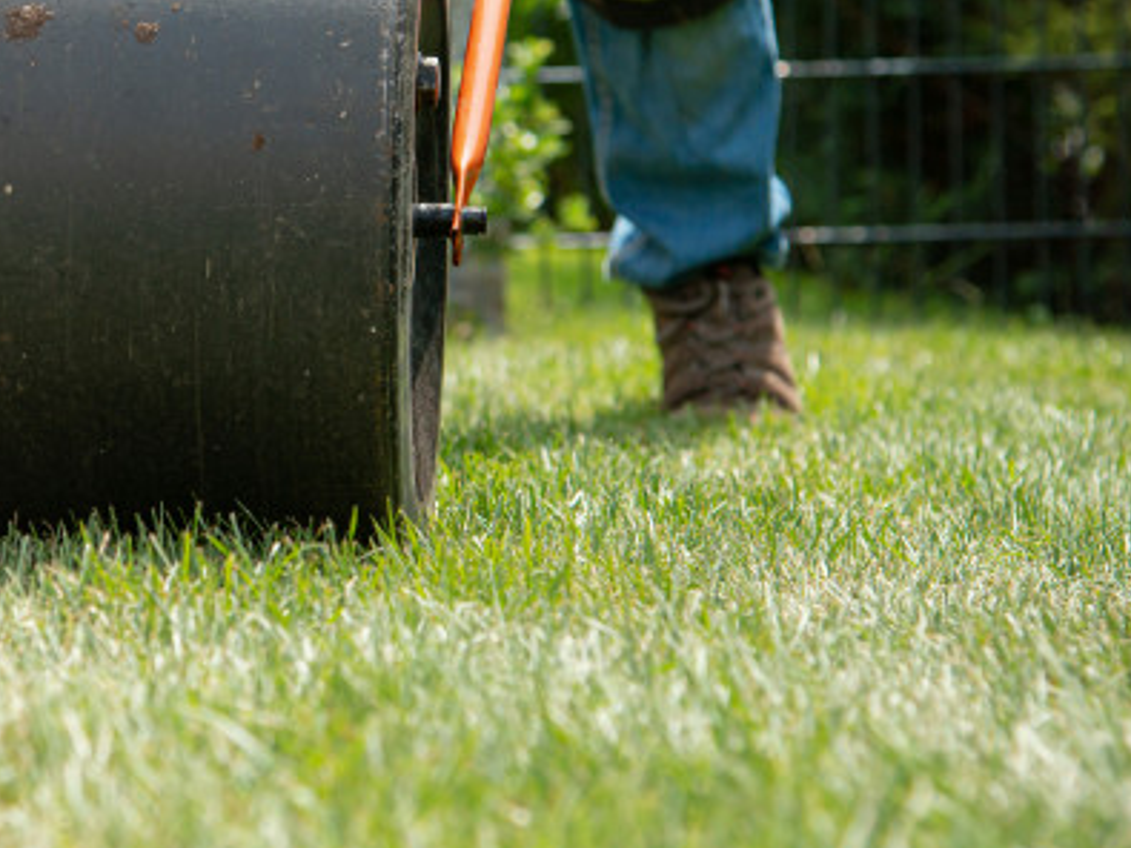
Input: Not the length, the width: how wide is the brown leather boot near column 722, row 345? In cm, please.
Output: 11.3 cm
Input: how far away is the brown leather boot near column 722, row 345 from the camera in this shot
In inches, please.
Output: 101.3 in
